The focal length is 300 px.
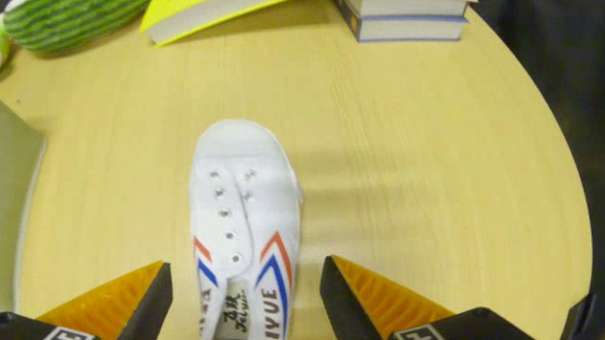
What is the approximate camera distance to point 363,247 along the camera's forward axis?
232 mm

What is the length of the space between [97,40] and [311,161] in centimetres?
41.9

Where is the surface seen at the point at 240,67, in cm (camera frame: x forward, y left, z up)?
(31.8, 6.8, 13.4)

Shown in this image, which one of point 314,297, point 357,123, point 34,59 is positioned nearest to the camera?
point 314,297

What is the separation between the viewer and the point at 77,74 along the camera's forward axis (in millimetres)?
327

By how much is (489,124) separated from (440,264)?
0.182 meters

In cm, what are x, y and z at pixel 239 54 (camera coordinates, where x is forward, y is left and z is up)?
(32.8, 7.2, 15.8)

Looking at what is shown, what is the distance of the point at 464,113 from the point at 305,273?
247 mm

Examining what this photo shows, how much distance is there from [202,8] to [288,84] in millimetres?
158

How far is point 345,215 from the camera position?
9.58 inches

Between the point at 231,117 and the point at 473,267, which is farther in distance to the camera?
the point at 231,117

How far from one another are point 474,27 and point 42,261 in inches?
26.86

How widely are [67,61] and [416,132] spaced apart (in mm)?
515

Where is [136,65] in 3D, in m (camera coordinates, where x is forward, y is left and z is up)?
(0.329, 0.214, 0.158)

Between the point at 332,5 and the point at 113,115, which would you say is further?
the point at 332,5

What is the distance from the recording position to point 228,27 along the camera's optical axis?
1.158ft

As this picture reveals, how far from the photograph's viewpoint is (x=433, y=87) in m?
0.304

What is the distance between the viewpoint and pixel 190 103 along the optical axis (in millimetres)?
297

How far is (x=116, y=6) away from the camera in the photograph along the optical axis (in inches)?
12.08

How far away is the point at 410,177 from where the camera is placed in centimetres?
25.8

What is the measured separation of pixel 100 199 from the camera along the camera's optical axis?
0.249m

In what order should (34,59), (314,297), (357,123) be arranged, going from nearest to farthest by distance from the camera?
(314,297), (357,123), (34,59)

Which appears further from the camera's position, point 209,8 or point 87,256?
point 209,8
